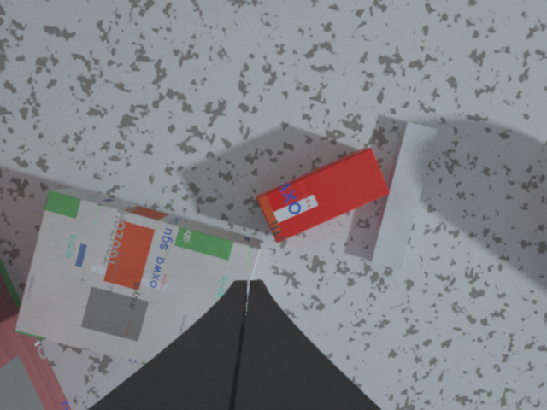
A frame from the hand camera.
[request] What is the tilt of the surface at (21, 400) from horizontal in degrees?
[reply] about 90 degrees
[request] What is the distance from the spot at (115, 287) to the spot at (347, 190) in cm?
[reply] about 14 centimeters
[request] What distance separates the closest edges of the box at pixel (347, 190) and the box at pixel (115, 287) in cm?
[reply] about 1 centimeter
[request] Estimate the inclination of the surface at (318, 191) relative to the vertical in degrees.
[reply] about 90 degrees
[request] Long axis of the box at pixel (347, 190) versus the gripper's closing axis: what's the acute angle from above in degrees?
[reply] about 23 degrees
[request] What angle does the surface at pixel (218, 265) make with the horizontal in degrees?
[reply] about 0 degrees
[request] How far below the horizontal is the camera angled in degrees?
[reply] about 84 degrees
